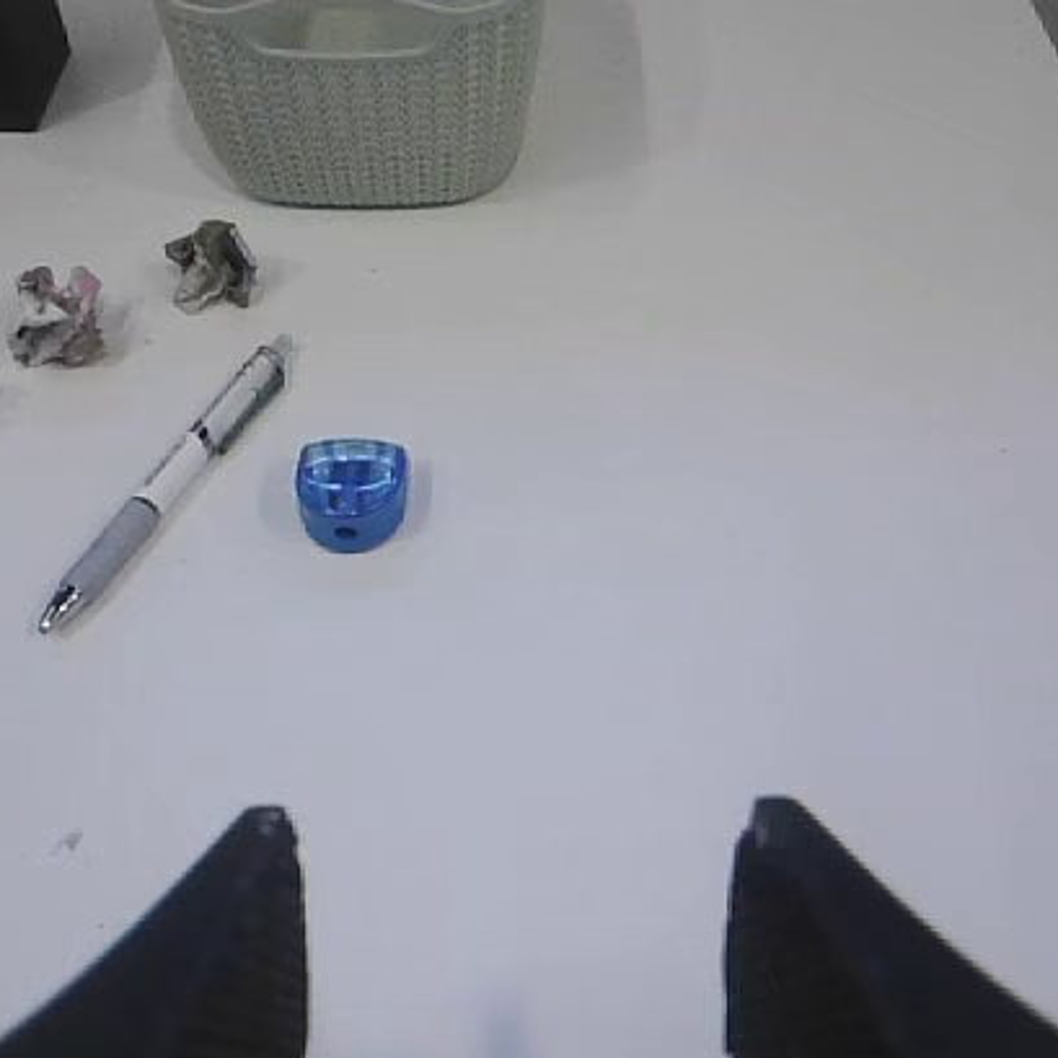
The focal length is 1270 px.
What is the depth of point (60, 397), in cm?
47.1
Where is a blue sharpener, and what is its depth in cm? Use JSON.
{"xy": [353, 479], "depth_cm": 42.5}
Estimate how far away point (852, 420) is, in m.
0.46
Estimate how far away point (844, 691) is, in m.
0.39
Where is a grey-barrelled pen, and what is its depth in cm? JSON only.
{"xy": [262, 376], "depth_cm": 46.7}
